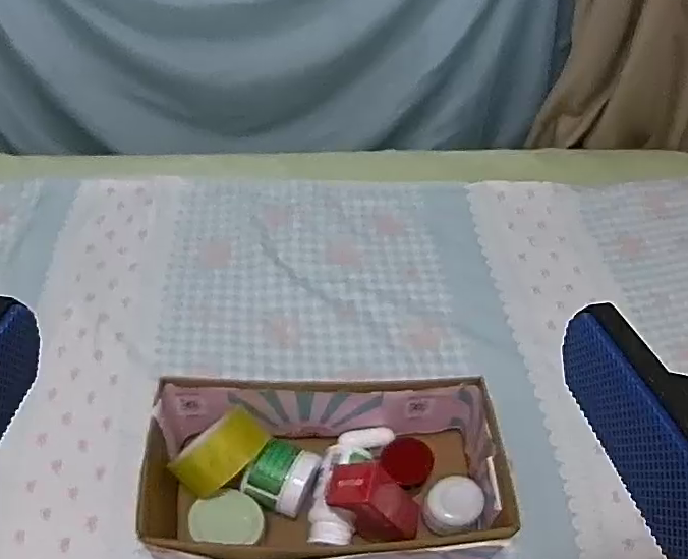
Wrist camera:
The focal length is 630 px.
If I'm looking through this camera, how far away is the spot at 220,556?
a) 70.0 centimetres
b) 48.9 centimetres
b)
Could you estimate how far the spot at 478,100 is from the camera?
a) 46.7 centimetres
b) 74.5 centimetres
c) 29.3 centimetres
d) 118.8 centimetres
d)
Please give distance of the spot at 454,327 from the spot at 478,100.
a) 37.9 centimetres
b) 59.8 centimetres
b)
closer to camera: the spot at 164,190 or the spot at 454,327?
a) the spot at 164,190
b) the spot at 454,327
b)
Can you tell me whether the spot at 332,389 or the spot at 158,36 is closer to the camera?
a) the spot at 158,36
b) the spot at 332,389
b)
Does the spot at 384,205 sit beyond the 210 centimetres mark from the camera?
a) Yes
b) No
b)
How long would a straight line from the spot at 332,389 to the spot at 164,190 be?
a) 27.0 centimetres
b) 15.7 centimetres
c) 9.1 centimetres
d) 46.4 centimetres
d)
